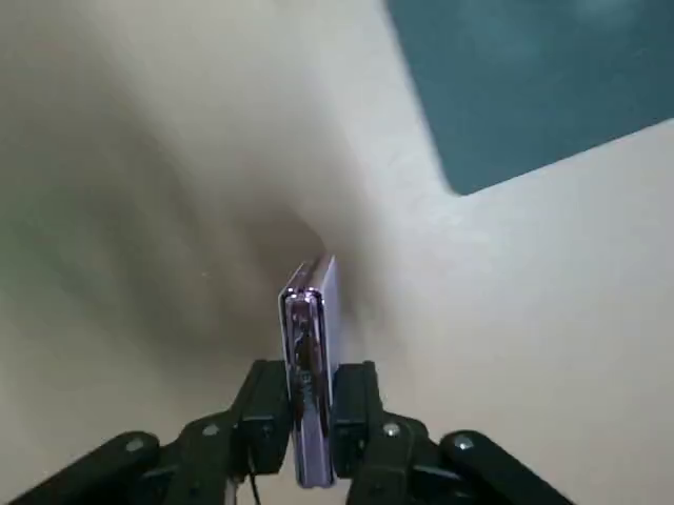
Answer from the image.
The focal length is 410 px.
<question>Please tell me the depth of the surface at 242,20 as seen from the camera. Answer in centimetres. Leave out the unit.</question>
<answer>22.1</answer>
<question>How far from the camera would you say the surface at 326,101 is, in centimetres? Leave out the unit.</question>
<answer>22.7</answer>
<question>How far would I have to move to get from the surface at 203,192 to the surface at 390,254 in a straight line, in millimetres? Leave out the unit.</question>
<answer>116</answer>
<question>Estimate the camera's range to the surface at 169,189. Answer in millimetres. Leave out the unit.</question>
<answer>240</answer>
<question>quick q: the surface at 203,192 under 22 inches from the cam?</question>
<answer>yes</answer>
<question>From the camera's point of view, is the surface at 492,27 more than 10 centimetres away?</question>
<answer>yes</answer>
